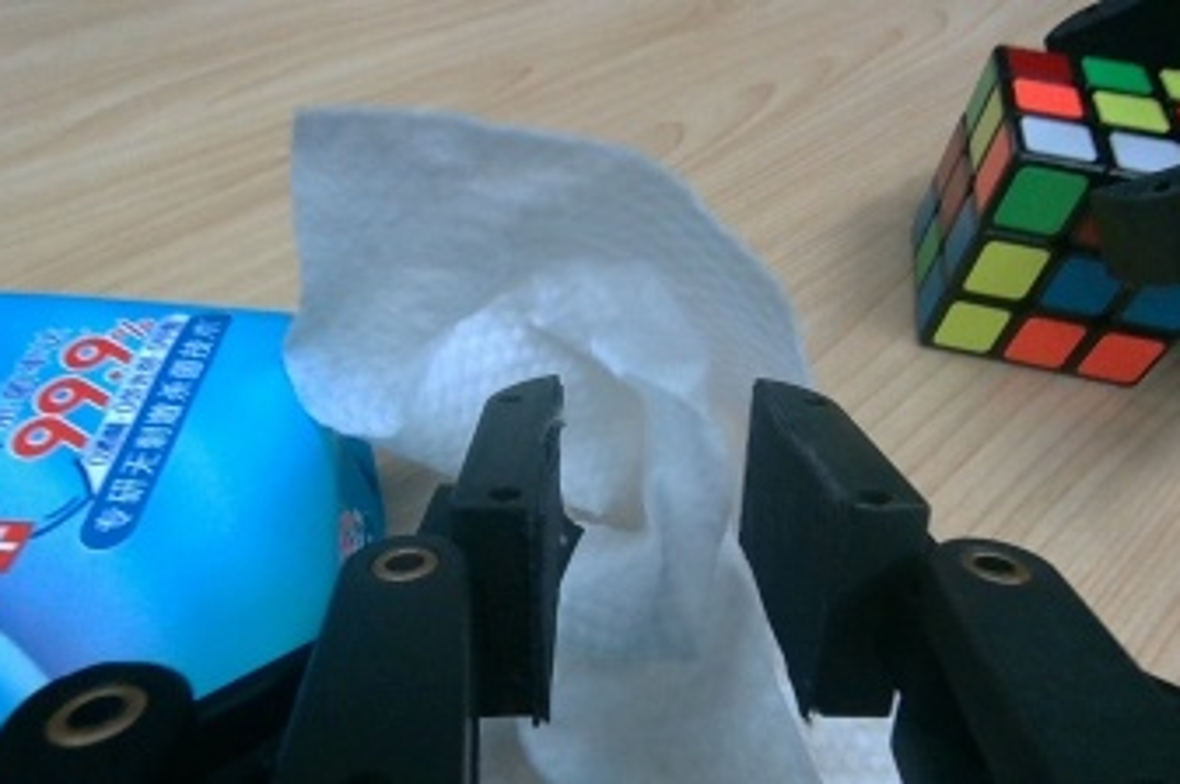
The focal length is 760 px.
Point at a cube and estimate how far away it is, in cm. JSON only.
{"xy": [1069, 211], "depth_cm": 16.4}
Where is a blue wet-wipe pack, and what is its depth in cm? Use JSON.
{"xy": [36, 509], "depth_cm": 8.7}
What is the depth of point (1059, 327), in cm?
18.5
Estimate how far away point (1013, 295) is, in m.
0.182
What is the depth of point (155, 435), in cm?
9.5
